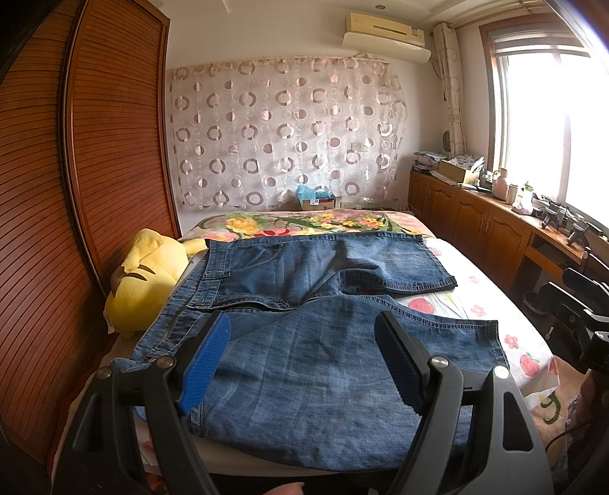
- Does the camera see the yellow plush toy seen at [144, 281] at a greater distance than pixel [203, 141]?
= No.
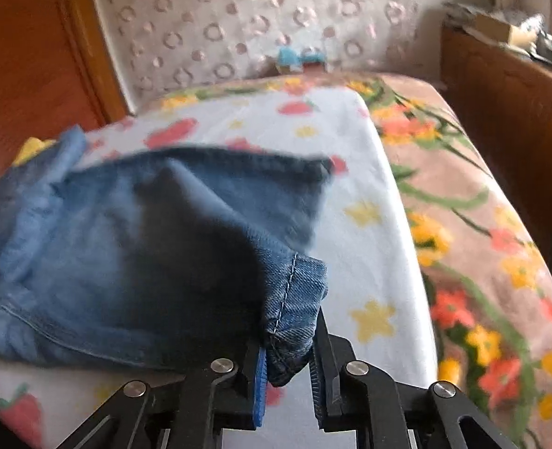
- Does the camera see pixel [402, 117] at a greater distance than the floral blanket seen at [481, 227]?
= Yes.
